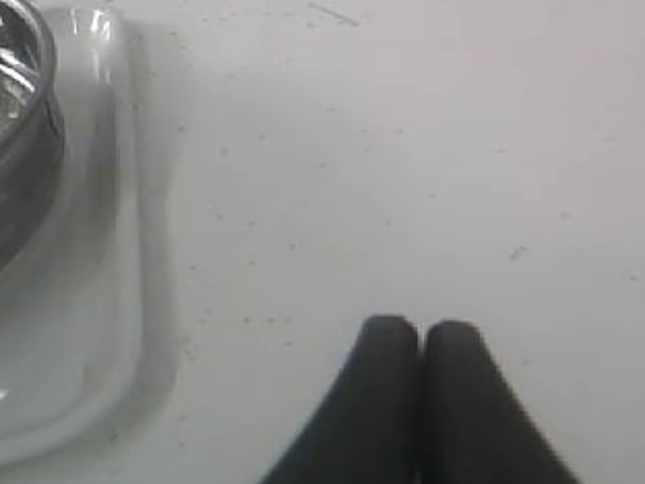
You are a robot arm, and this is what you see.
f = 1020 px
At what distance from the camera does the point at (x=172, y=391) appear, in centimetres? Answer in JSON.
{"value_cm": 33.0}
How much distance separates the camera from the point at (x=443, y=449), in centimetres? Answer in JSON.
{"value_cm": 9.1}
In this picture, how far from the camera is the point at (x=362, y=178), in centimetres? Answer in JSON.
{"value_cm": 39.2}
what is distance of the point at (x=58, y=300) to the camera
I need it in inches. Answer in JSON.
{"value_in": 14.3}
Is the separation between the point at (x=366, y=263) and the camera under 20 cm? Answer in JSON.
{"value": false}
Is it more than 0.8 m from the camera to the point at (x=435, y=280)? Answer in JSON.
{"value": false}
